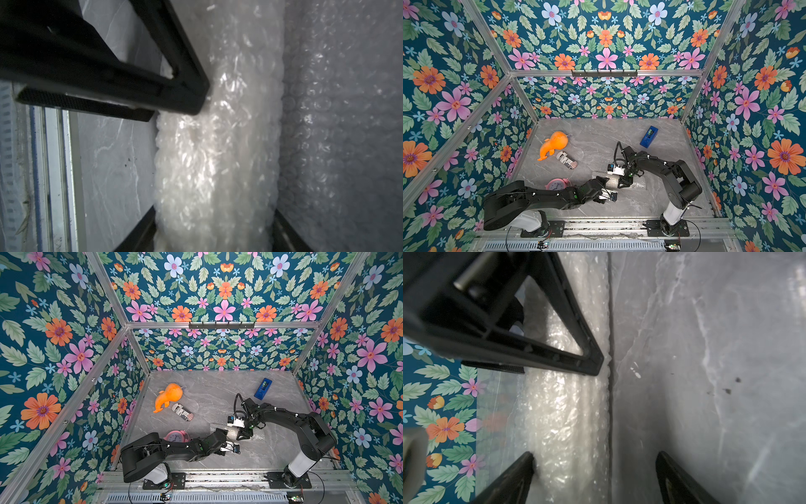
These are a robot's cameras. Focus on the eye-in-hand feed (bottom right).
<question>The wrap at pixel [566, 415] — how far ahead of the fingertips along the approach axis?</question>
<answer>0.012 metres</answer>
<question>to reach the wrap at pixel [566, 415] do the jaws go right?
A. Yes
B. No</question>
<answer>B</answer>
